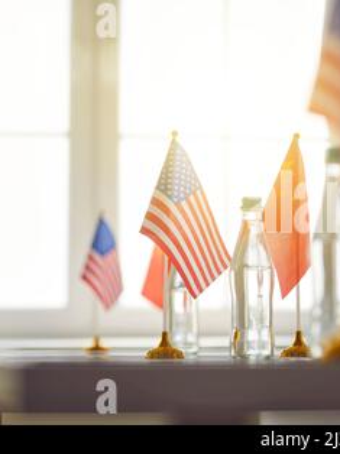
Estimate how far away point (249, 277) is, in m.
5.051
